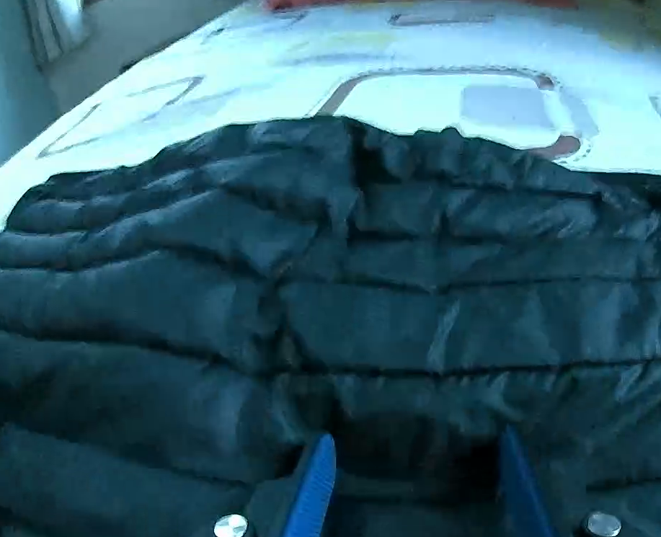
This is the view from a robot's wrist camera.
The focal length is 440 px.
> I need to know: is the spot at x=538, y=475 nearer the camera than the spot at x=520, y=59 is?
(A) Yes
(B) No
(A)
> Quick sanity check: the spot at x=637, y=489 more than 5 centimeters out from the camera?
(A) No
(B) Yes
(B)
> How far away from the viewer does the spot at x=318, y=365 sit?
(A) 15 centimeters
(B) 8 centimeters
(A)
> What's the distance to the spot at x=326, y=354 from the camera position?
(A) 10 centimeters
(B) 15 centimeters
(B)
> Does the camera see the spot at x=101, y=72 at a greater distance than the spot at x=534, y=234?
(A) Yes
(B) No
(A)
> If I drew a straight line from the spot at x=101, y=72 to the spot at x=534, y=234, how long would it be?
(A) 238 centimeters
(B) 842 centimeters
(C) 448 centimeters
(A)
